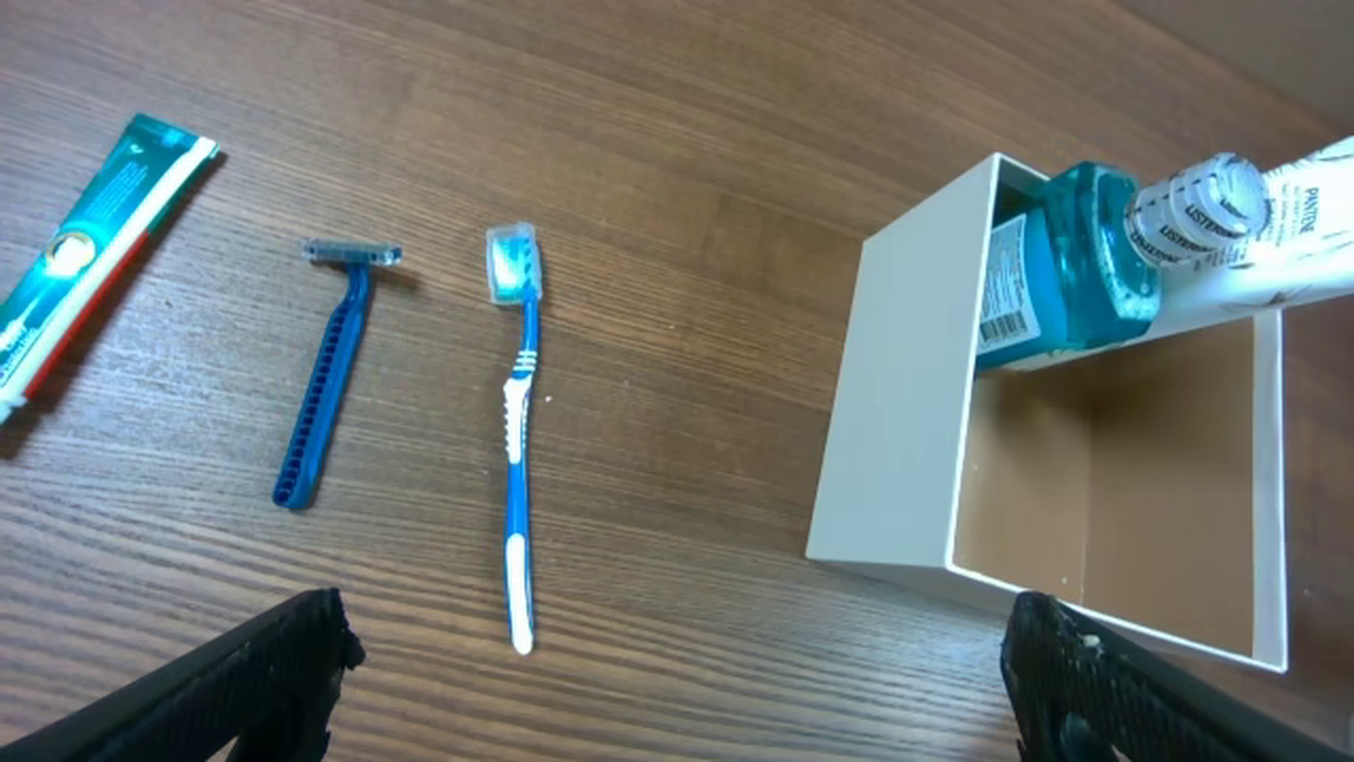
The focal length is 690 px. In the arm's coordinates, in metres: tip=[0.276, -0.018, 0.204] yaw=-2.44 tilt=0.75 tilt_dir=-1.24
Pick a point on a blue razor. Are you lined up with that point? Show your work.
Blue razor: pixel (360, 257)
Going straight down, the gripper lands at: (515, 571)
Gap right in the image ≈ -0.072 m
Gap up in the image ≈ 0.128 m
Image right, in the arm's axes = (cos(yaw), sin(yaw)) = (cos(-2.44), sin(-2.44)) = (-0.764, -0.645)
Image up, in the arm's axes = (-sin(yaw), cos(yaw)) = (0.645, -0.764)
Move = gap right · image right + gap up · image up = -0.072 · (-0.764, -0.645) + 0.128 · (0.645, -0.764) = (0.138, -0.051) m
New position = tip + move = (0.276, -0.018) + (0.138, -0.051) = (0.414, -0.069) m
Length of the move = √(0.138² + (-0.051)²) = 0.147 m
Lined up (within 0.02 m)? 0.147 ≥ 0.02, so no
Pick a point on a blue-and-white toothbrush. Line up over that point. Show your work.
Blue-and-white toothbrush: pixel (515, 252)
Going straight down, the gripper lands at: (515, 571)
Gap right in the image ≈ -0.009 m
Gap up in the image ≈ 0.140 m
Image right, in the arm's axes = (cos(yaw), sin(yaw)) = (cos(-2.44), sin(-2.44)) = (-0.764, -0.645)
Image up, in the arm's axes = (-sin(yaw), cos(yaw)) = (0.645, -0.764)
Move = gap right · image right + gap up · image up = -0.009 · (-0.764, -0.645) + 0.140 · (0.645, -0.764) = (0.097, -0.101) m
New position = tip + move = (0.276, -0.018) + (0.097, -0.101) = (0.373, -0.119) m
Length of the move = √(0.097² + (-0.101)²) = 0.140 m
Already lined up (within 0.02 m)? 0.140 ≥ 0.02, so no
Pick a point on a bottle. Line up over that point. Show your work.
Bottle: pixel (1084, 250)
Going straight down, the gripper lands at: (515, 571)
Gap right in the image ≈ 0.201 m
Gap up in the image ≈ 0.126 m
Image right, in the arm's axes = (cos(yaw), sin(yaw)) = (cos(-2.44), sin(-2.44)) = (-0.764, -0.645)
Image up, in the arm's axes = (-sin(yaw), cos(yaw)) = (0.645, -0.764)
Move = gap right · image right + gap up · image up = 0.201 · (-0.764, -0.645) + 0.126 · (0.645, -0.764) = (-0.072, -0.226) m
New position = tip + move = (0.276, -0.018) + (-0.072, -0.226) = (0.204, -0.244) m
Length of the move = √((-0.072)² + (-0.226)²) = 0.237 m
Already lined up (within 0.02 m)? 0.237 ≥ 0.02, so no
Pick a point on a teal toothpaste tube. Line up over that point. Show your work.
Teal toothpaste tube: pixel (157, 157)
Going straight down, the gripper lands at: (515, 571)
Gap right in the image ≈ -0.153 m
Gap up in the image ≈ 0.162 m
Image right, in the arm's axes = (cos(yaw), sin(yaw)) = (cos(-2.44), sin(-2.44)) = (-0.764, -0.645)
Image up, in the arm's axes = (-sin(yaw), cos(yaw)) = (0.645, -0.764)
Move = gap right · image right + gap up · image up = -0.153 · (-0.764, -0.645) + 0.162 · (0.645, -0.764) = (0.221, -0.025) m
New position = tip + move = (0.276, -0.018) + (0.221, -0.025) = (0.497, -0.043) m
Length of the move = √(0.221² + (-0.025)²) = 0.222 m
Already lined up (within 0.02 m)? 0.222 ≥ 0.02, so no
